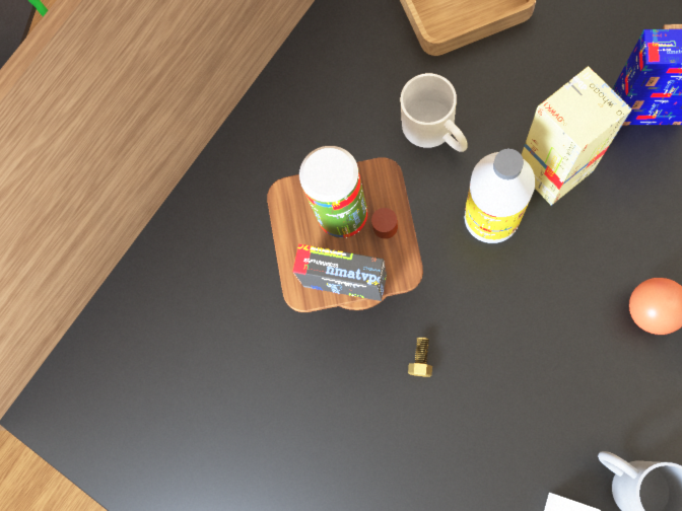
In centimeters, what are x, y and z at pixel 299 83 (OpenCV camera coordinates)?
(-5.6, -23.5, 106.9)

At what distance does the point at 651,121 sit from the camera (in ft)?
3.262

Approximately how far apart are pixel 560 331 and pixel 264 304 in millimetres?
370

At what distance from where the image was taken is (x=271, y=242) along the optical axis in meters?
1.019

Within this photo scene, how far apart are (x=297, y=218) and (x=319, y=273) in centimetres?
11.1

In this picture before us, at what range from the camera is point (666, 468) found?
2.828 ft

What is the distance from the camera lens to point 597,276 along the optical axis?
967mm

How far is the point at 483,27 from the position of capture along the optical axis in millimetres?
1031

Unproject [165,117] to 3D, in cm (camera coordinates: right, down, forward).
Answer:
(-20.8, -16.4, 93.0)

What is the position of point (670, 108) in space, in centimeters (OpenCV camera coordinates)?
(40.3, -17.9, 95.7)

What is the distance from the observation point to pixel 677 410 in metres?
0.921

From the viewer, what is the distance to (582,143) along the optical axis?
31.87 inches

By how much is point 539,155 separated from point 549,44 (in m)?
0.218

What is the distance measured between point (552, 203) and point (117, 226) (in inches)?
21.53

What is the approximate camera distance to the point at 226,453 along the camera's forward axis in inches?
37.83

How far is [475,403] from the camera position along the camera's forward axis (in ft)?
3.103

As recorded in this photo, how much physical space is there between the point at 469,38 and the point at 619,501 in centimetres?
60.7
